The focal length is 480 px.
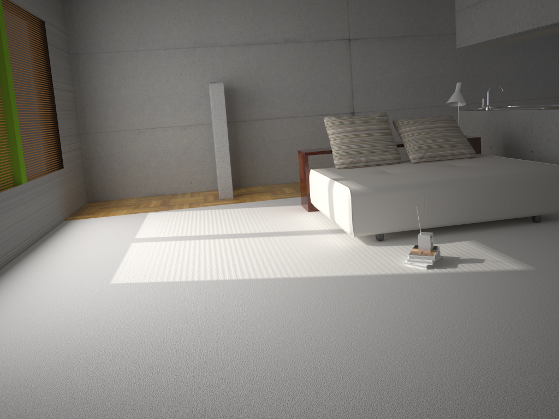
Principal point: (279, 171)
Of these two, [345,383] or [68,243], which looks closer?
[345,383]

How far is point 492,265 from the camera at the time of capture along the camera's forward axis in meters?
3.51

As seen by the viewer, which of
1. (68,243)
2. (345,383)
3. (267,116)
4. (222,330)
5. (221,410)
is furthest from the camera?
(267,116)

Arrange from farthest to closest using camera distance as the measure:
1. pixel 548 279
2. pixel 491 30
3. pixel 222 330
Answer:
1. pixel 491 30
2. pixel 548 279
3. pixel 222 330

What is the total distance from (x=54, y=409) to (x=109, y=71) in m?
6.18

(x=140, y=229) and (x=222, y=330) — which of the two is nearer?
(x=222, y=330)

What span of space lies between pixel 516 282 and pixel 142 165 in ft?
19.6

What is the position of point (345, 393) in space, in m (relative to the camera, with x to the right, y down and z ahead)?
(0.29, 0.97, 2.09)

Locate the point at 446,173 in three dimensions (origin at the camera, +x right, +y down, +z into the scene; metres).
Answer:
(1.60, 0.02, 4.62)

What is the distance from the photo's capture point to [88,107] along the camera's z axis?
296 inches

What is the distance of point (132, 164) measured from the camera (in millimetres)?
7713

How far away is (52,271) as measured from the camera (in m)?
4.15

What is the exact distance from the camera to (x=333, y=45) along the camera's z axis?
801 cm

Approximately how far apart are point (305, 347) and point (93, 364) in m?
1.11

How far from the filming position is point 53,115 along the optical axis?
7.02m

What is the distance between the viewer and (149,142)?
771 cm

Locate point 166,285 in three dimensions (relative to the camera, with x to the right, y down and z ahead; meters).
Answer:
(-0.85, 0.86, 3.60)

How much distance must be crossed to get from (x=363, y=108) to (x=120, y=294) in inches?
226

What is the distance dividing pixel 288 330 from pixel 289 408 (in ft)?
2.33

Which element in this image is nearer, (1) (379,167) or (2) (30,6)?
(1) (379,167)

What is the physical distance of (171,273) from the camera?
12.7 feet

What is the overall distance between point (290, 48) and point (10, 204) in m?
4.85

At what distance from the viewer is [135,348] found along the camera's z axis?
2.64 meters
